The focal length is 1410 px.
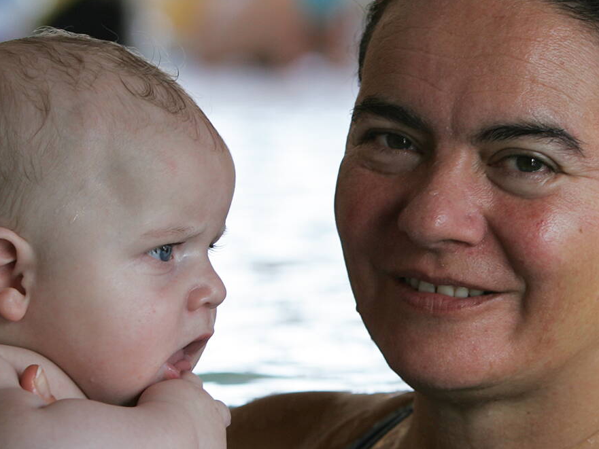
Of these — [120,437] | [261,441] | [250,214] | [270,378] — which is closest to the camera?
[120,437]

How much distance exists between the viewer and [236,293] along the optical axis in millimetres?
5141

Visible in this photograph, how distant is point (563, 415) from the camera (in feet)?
8.10

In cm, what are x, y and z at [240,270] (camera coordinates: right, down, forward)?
(-23, 18, 560)

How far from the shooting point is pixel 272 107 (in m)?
13.8

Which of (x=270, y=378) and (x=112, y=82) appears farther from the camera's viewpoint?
(x=270, y=378)

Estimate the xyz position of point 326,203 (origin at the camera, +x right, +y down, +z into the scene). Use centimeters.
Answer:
(14, -11, 755)

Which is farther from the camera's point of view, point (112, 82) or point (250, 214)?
point (250, 214)

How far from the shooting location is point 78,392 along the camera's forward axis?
7.32ft

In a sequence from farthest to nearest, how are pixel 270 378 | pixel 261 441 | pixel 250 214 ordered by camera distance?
pixel 250 214
pixel 270 378
pixel 261 441

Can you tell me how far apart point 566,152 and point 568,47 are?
17cm

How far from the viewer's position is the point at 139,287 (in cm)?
220

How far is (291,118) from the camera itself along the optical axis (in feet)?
41.1

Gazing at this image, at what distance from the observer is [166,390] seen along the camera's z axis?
220cm

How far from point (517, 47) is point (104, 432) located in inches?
34.3

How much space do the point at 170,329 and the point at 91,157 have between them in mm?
302

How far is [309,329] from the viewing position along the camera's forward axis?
4.60 meters

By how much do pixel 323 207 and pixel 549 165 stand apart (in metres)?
5.19

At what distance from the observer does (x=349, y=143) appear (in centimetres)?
248

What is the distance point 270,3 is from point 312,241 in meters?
15.4

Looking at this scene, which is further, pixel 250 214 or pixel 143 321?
pixel 250 214

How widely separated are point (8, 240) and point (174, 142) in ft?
0.99

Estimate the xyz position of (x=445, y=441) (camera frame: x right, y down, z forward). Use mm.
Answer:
(266, 394, 2564)
